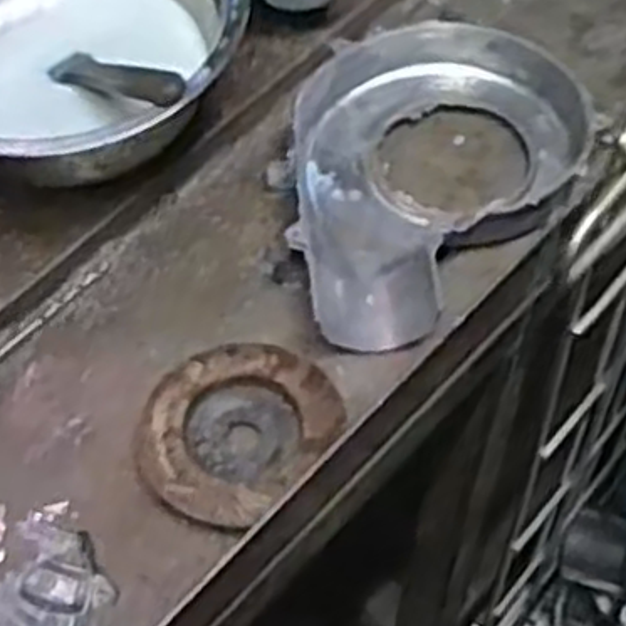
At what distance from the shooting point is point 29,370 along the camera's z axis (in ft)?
1.799

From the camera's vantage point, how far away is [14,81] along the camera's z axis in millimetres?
604

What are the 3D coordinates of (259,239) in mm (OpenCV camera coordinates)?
(-29, -38, 594)

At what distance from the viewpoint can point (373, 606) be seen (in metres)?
1.037

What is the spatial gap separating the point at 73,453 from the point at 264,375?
3.87 inches

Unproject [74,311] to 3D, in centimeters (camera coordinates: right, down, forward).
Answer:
(-12.3, -0.1, 56.7)

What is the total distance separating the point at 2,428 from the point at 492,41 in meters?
0.344

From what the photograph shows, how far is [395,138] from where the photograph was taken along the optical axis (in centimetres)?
62.8

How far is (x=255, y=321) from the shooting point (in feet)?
1.861

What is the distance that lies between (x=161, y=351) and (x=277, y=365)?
0.065m

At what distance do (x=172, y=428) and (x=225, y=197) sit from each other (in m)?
0.158

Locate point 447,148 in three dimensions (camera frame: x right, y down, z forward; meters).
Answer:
(0.072, -0.088, 0.626)

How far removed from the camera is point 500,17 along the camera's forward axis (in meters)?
0.696

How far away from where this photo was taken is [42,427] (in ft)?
1.735

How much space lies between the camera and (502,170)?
619 mm

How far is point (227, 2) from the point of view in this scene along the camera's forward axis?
57.5 cm

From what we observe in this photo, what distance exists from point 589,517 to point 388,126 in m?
0.337
